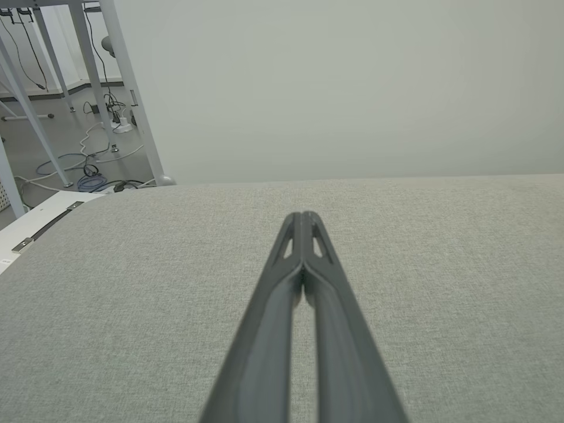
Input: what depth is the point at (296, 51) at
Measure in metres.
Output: 0.542
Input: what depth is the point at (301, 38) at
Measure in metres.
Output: 0.527
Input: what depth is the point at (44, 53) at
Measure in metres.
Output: 2.165
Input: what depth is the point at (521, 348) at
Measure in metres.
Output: 0.215
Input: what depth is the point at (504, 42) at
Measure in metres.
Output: 0.507
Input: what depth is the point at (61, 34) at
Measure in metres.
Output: 2.303
